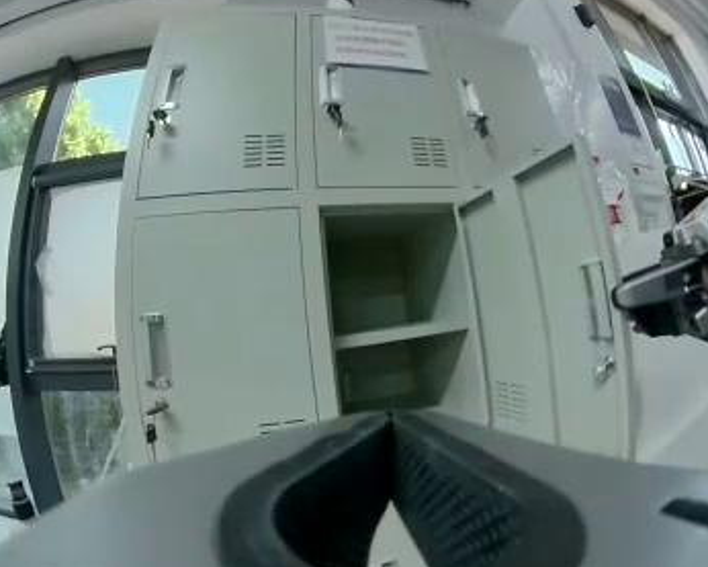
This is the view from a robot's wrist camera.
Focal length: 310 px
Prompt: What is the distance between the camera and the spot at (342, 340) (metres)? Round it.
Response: 0.51 metres.

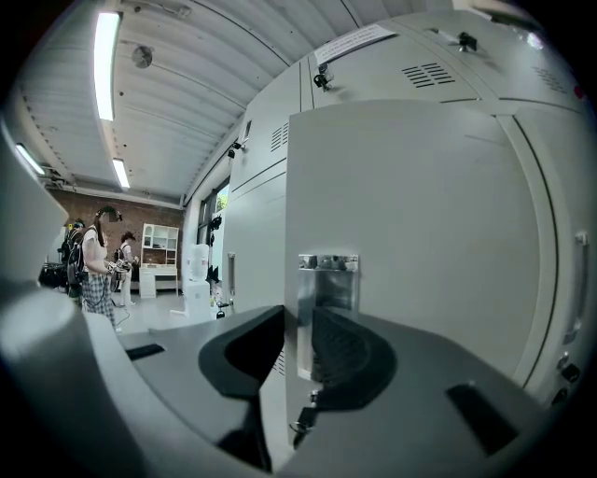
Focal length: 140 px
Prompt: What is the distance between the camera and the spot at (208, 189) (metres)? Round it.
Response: 2.73 metres.

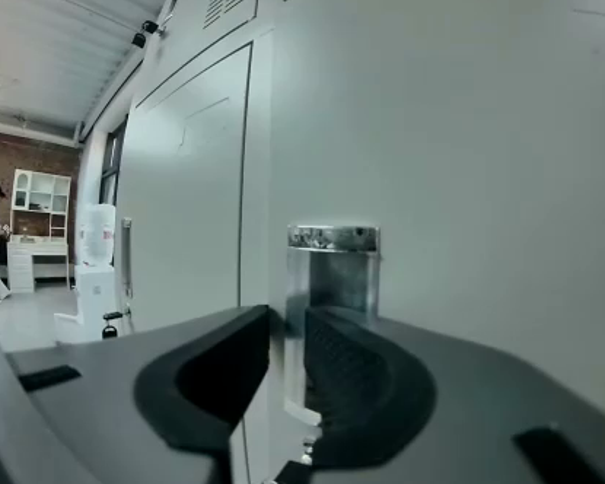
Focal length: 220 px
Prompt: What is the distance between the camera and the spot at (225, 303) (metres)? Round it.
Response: 0.15 metres.

